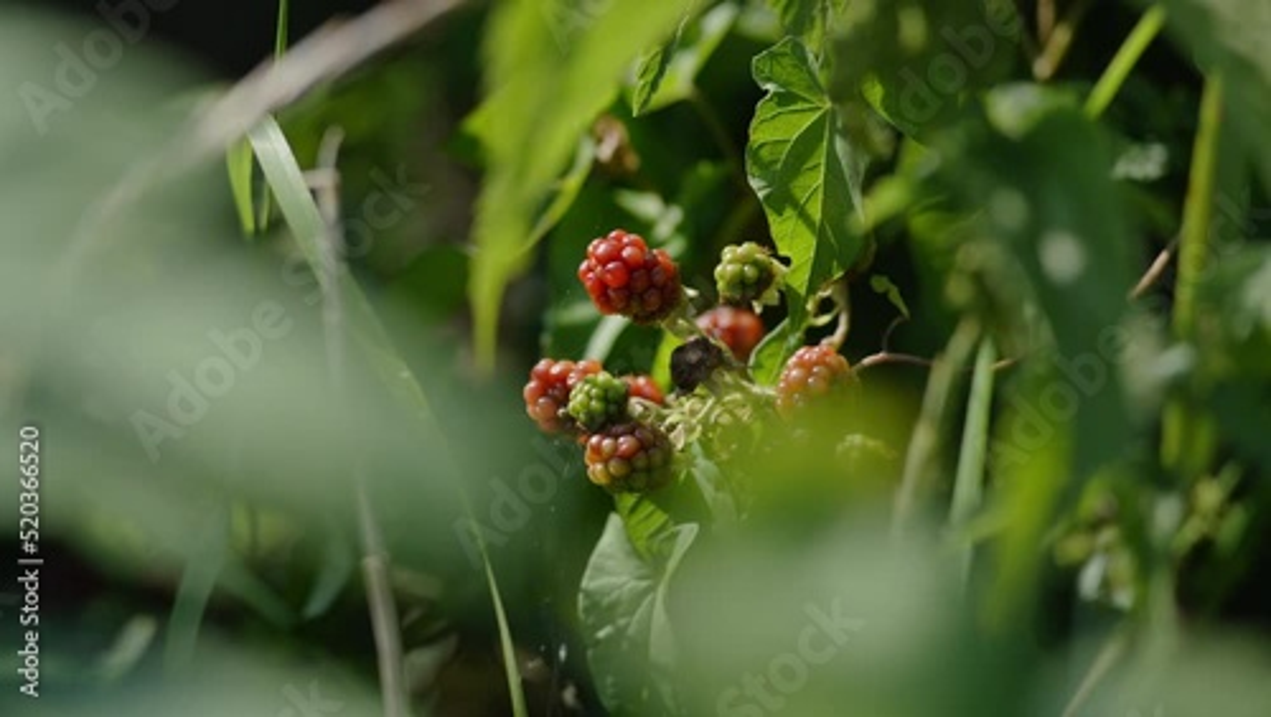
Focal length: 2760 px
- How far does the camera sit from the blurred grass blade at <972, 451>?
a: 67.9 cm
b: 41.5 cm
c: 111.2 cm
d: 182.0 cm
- b
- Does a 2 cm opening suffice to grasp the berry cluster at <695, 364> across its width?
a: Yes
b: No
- b
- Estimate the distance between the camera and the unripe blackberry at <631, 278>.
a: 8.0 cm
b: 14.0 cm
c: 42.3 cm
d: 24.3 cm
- c
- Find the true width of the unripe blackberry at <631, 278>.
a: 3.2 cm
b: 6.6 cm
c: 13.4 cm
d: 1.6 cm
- d
